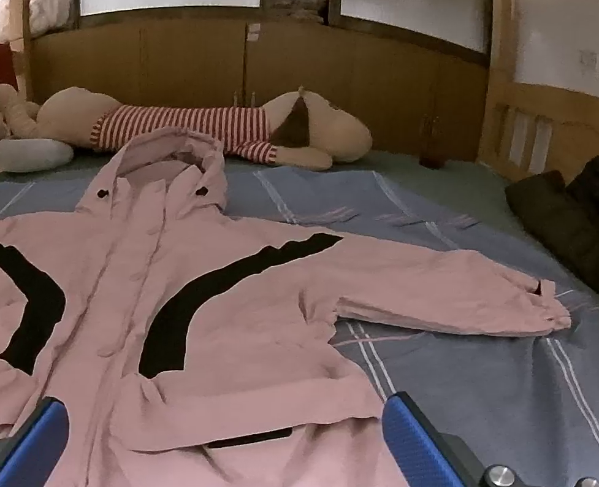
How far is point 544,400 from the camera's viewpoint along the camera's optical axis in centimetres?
35.8

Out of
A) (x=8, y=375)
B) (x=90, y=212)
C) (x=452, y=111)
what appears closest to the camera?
(x=8, y=375)

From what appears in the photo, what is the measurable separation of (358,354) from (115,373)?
0.26m

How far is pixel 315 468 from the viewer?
0.684 feet

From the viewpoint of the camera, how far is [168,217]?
60.3 cm

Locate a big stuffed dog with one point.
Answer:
(208, 129)

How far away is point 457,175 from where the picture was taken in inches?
51.89

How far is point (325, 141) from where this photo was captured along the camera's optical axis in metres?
1.09

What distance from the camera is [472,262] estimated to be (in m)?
0.56

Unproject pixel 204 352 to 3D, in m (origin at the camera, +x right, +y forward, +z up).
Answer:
(-0.086, 0.330, -0.099)

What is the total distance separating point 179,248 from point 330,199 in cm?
40.5

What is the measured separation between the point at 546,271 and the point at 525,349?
33.2 cm

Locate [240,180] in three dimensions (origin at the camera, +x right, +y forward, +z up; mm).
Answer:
(-143, 935, 160)

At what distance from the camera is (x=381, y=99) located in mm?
1430

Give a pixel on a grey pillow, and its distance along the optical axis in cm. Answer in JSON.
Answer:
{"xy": [30, 154], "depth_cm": 88.2}

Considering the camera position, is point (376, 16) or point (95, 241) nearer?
point (95, 241)

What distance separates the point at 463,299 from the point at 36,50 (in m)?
1.58

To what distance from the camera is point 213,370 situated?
0.30 m

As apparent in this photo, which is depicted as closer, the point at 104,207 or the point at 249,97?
the point at 104,207
